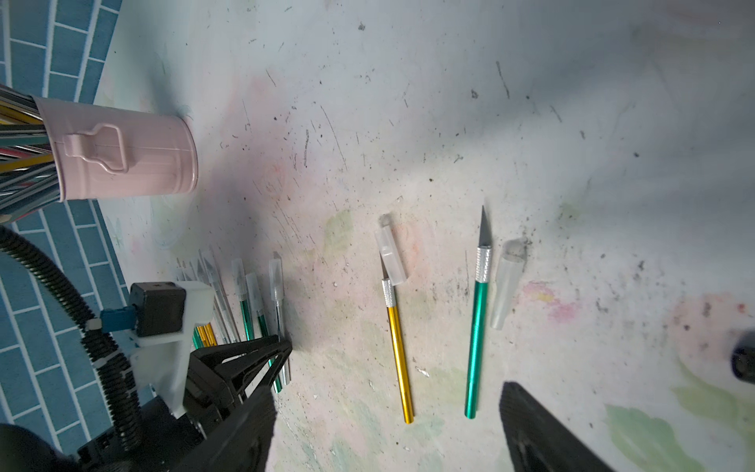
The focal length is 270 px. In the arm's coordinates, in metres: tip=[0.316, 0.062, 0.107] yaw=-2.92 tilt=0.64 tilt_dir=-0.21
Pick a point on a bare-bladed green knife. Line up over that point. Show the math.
Bare-bladed green knife: pixel (476, 327)
Spot straight below the gripper: (466, 299)
Error right in the image ≈ 0.009 m
Error up in the image ≈ -0.013 m
Image right, in the arm's axes = (cos(yaw), sin(yaw)) = (cos(-2.92), sin(-2.92)) = (-0.976, -0.220)
Image up, in the arm's axes = (-sin(yaw), cos(yaw)) = (0.220, -0.976)
Move = error right · image right + error up · image up = 0.009 · (-0.976, -0.220) + (-0.013) · (0.220, -0.976) = (-0.012, 0.011) m
Target = tip + move = (0.316, 0.062) + (-0.012, 0.011) = (0.304, 0.073) m
Distance to move = √((-0.012)² + 0.011²) = 0.016 m
Lined up to begin with (within 0.02 m)? 0.016 < 0.02, so yes
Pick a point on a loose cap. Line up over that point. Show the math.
Loose cap: pixel (506, 286)
Spot straight below the gripper: (466, 299)
Error right in the image ≈ 0.024 m
Error up in the image ≈ 0.017 m
Image right, in the arm's axes = (cos(yaw), sin(yaw)) = (cos(-2.92), sin(-2.92)) = (-0.976, -0.220)
Image up, in the arm's axes = (-sin(yaw), cos(yaw)) = (0.220, -0.976)
Move = error right · image right + error up · image up = 0.024 · (-0.976, -0.220) + 0.017 · (0.220, -0.976) = (-0.020, -0.022) m
Target = tip + move = (0.316, 0.062) + (-0.020, -0.022) = (0.296, 0.040) m
Distance to move = √((-0.020)² + (-0.022)²) = 0.030 m
Lined up to begin with (within 0.02 m)? 0.030 ≥ 0.02, so no
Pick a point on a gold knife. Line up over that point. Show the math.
Gold knife: pixel (398, 347)
Spot straight below the gripper: (466, 299)
Error right in the image ≈ -0.049 m
Error up in the image ≈ -0.047 m
Image right, in the arm's axes = (cos(yaw), sin(yaw)) = (cos(-2.92), sin(-2.92)) = (-0.976, -0.220)
Image up, in the arm's axes = (-sin(yaw), cos(yaw)) = (0.220, -0.976)
Move = error right · image right + error up · image up = -0.049 · (-0.976, -0.220) + (-0.047) · (0.220, -0.976) = (0.037, 0.057) m
Target = tip + move = (0.316, 0.062) + (0.037, 0.057) = (0.353, 0.119) m
Distance to move = √(0.037² + 0.057²) = 0.068 m
Lined up to begin with (within 0.02 m)? 0.068 ≥ 0.02, so no
